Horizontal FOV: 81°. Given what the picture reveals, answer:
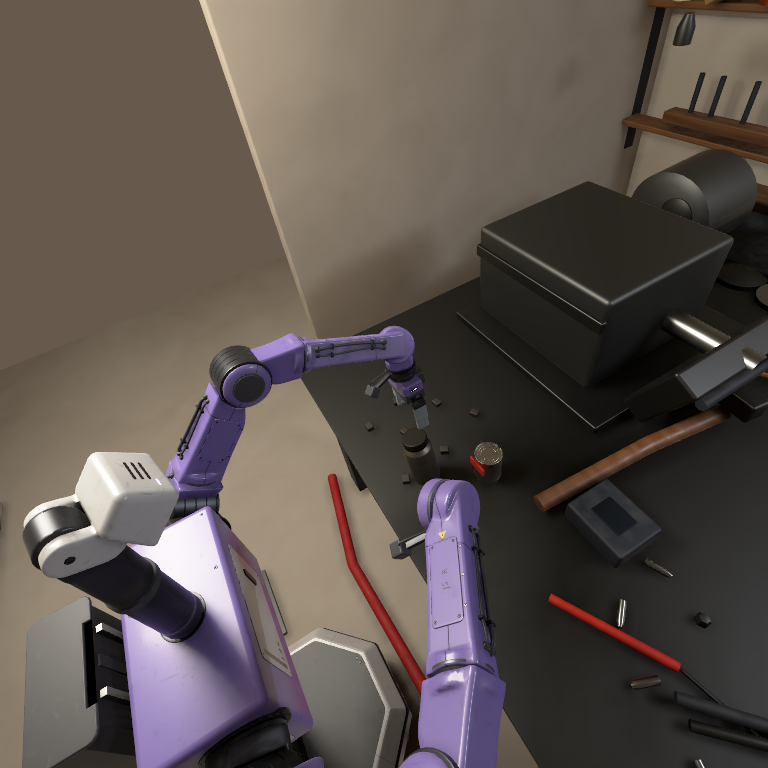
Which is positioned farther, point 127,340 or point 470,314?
point 127,340

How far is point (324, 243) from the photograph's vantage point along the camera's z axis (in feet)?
6.572

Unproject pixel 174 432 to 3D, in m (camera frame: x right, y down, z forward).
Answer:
(-1.183, 0.274, 2.534)

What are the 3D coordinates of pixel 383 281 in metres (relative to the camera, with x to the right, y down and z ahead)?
(-0.003, -0.524, 2.293)

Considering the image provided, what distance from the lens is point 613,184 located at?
2.695 m

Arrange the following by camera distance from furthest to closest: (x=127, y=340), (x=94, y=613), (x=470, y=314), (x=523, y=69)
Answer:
(x=127, y=340) → (x=523, y=69) → (x=470, y=314) → (x=94, y=613)

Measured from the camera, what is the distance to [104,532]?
44.8cm

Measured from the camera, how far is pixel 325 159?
1784 millimetres

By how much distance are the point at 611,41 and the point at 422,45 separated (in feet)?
3.421

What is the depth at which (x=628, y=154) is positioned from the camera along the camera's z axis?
2.602m

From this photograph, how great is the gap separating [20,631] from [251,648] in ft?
6.460

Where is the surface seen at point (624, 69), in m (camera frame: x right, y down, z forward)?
(1.193, -1.560, 2.226)

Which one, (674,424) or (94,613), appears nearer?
(94,613)

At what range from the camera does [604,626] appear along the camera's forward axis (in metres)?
0.924

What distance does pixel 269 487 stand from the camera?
86.42 inches

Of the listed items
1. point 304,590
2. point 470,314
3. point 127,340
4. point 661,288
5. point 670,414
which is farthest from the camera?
point 127,340

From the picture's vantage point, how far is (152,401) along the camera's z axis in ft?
8.969

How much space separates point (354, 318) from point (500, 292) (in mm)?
1015

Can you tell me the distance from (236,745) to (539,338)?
1236 mm

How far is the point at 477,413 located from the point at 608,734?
0.772m

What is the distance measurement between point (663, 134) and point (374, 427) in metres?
2.186

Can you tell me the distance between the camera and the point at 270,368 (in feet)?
2.631

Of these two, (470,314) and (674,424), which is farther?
(470,314)
